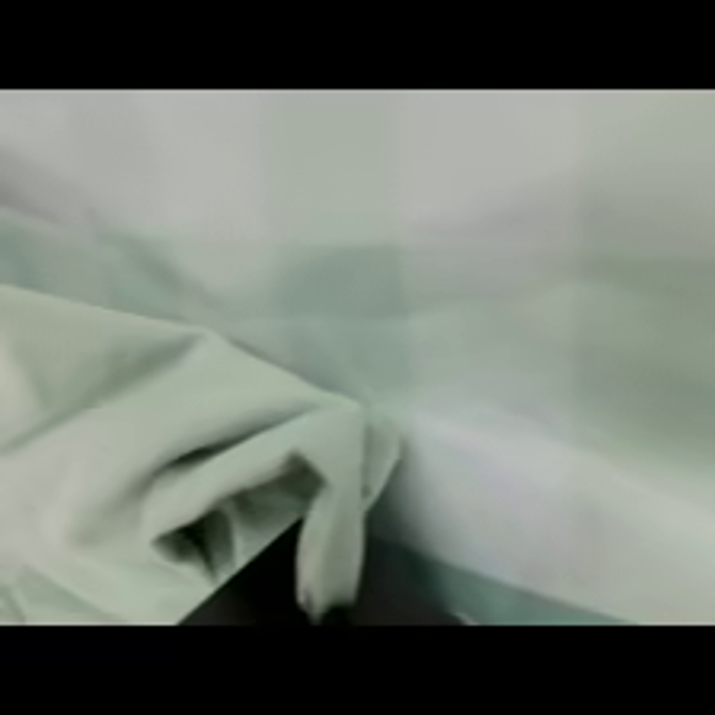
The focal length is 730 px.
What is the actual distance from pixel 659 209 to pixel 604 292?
0.060 ft

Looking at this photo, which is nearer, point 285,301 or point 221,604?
point 221,604

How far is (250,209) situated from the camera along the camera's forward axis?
195mm

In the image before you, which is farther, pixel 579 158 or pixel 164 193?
pixel 164 193

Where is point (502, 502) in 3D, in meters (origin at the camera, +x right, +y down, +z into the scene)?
(0.045, 0.025, 0.173)

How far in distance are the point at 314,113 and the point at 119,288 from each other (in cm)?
9.9

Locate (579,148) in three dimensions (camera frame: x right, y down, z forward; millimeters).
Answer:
(51, -47, 139)

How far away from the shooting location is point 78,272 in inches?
9.91

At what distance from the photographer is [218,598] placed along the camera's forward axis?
14.2 centimetres

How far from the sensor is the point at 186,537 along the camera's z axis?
0.688 ft

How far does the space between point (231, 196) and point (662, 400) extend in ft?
0.39

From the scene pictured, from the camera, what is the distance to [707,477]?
0.463 ft

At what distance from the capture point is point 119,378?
0.23 m

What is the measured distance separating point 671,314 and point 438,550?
83 mm

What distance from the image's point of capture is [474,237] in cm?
15.9

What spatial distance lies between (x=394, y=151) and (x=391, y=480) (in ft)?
0.27

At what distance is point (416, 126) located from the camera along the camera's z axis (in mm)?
158

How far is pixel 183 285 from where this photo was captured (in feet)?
0.73

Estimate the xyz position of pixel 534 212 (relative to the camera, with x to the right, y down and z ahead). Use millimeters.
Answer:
(46, -38, 149)

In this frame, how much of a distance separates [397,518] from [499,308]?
0.06 m

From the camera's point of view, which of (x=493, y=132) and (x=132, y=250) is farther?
(x=132, y=250)
